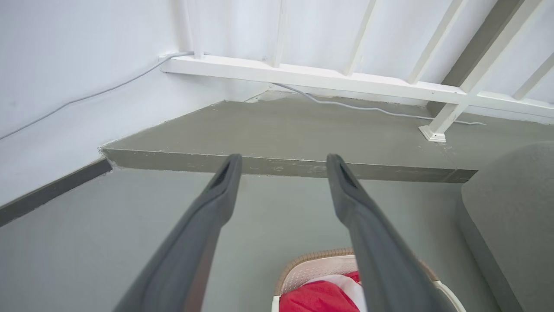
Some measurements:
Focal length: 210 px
- Not the pixel distance, the real one: how far is the white railing at (x=303, y=78) from the spot at (x=199, y=47)? Round it.
- Approximately 27 cm
- Find the depth of the white railing at (x=303, y=78). Round it.
- Approximately 55 cm
- How far into the scene is the spot at (x=199, y=47), counting from the camera? Round it.
- Approximately 49 cm
- Looking at this photo, what's the depth of the spot at (x=203, y=210)? Round it.
- Approximately 8 cm
- Say the depth of the spot at (x=272, y=293). Round it.
- Approximately 43 cm
